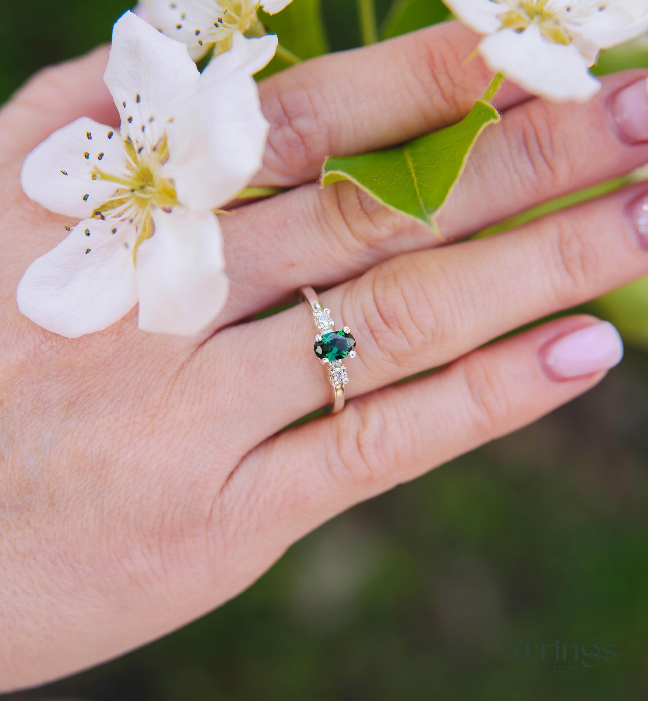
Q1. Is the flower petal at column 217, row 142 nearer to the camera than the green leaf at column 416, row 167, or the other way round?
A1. the flower petal

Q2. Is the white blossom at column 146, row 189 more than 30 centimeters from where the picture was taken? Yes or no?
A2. no

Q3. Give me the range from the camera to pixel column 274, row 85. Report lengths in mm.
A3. 152 millimeters

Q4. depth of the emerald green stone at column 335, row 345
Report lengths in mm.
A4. 149 millimeters

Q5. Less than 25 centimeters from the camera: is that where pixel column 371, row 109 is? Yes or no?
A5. yes

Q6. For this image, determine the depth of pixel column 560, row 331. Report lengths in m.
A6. 0.167 meters

